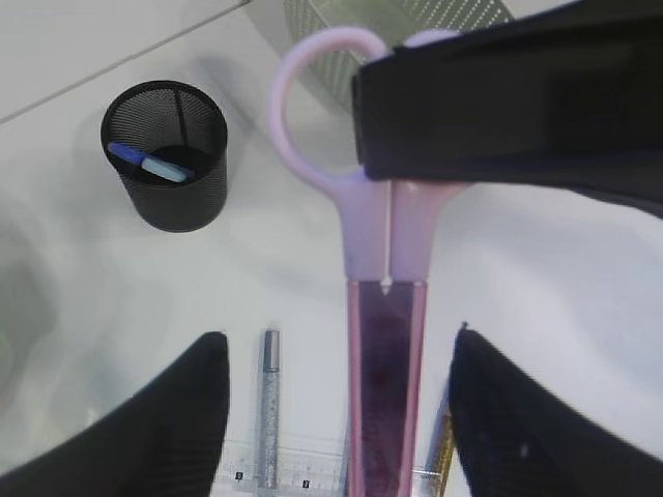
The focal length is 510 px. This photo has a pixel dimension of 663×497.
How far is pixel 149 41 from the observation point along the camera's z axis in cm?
48.9

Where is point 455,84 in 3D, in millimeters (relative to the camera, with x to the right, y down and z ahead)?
(21, -25, 86)

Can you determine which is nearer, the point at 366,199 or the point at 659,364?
the point at 366,199

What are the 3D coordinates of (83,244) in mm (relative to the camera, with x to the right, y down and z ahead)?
(-202, 11, 418)

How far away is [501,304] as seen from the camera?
0.472 m

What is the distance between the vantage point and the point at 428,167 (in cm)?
9.1

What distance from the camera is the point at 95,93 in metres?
0.458

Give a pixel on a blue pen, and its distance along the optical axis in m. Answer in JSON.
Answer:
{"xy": [149, 163], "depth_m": 0.335}

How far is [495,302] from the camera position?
47.2 centimetres

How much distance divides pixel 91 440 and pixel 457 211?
0.449 m

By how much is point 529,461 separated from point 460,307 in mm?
397

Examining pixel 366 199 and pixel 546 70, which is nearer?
pixel 546 70

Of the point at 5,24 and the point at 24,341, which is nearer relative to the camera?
the point at 24,341

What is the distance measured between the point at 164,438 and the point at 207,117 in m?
0.342

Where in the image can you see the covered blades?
(385, 393)

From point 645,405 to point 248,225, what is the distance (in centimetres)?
39.6

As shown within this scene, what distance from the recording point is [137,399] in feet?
0.287

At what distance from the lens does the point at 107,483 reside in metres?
0.063

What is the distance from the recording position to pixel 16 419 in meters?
0.373
